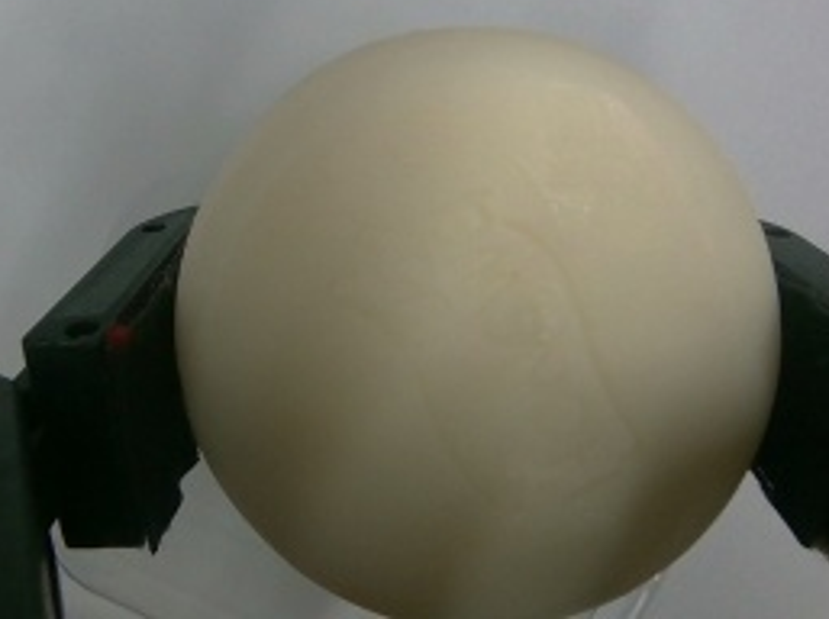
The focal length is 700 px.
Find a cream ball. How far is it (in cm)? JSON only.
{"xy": [479, 311], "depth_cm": 6.8}
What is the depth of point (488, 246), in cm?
6.8
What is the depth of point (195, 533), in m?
0.169
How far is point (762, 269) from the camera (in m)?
0.075
